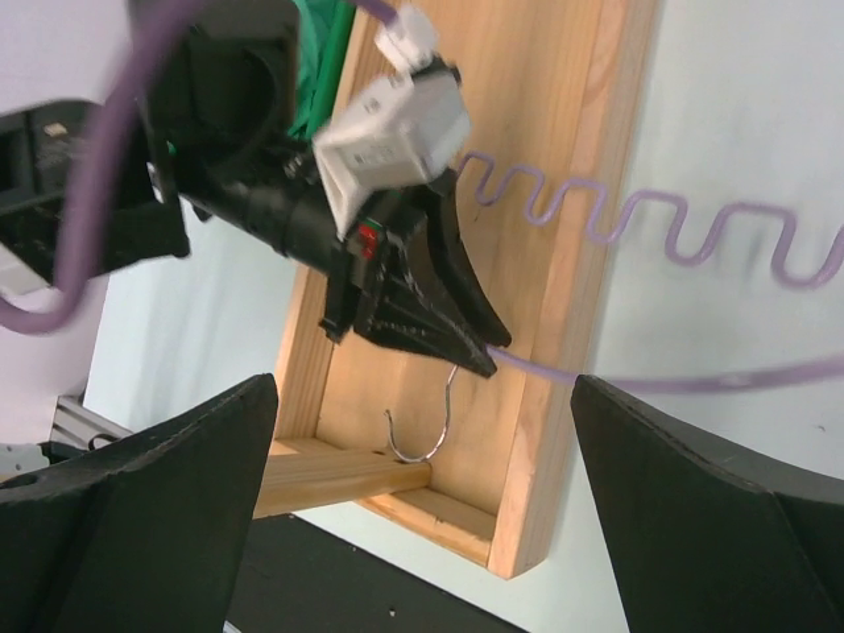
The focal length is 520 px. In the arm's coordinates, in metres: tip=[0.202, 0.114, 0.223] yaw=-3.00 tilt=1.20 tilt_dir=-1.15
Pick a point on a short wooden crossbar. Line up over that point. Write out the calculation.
Short wooden crossbar: at (336, 476)
Spot straight below the gripper: (624, 406)
Error right in the picture ≈ -0.144 m
Error up in the picture ≈ -0.041 m
Picture right, in the arm's axes = (cos(yaw), sin(yaw)) = (cos(-3.00), sin(-3.00)) = (-0.990, -0.141)
Picture up, in the arm's axes = (-sin(yaw), cos(yaw)) = (0.141, -0.990)
Move = error right * picture right + error up * picture up = -0.144 * (-0.990, -0.141) + (-0.041) * (0.141, -0.990) = (0.137, 0.061) m
Goal = tip + move = (0.202, 0.114) + (0.137, 0.061) = (0.339, 0.175) m
Length of the move = sqrt(0.137^2 + 0.061^2) = 0.150 m
Lined up already (within 0.02 m)? 0.150 >= 0.02, so no
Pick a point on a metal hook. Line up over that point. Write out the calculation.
Metal hook: at (447, 418)
Spot straight below the gripper: (624, 406)
Error right in the picture ≈ -0.127 m
Error up in the picture ≈ -0.004 m
Picture right, in the arm's axes = (cos(yaw), sin(yaw)) = (cos(-3.00), sin(-3.00)) = (-0.990, -0.141)
Picture up, in the arm's axes = (-sin(yaw), cos(yaw)) = (0.141, -0.990)
Move = error right * picture right + error up * picture up = -0.127 * (-0.990, -0.141) + (-0.004) * (0.141, -0.990) = (0.125, 0.022) m
Goal = tip + move = (0.202, 0.114) + (0.125, 0.022) = (0.327, 0.136) m
Length of the move = sqrt(0.125^2 + 0.022^2) = 0.127 m
Lined up already (within 0.02 m)? 0.127 >= 0.02, so no
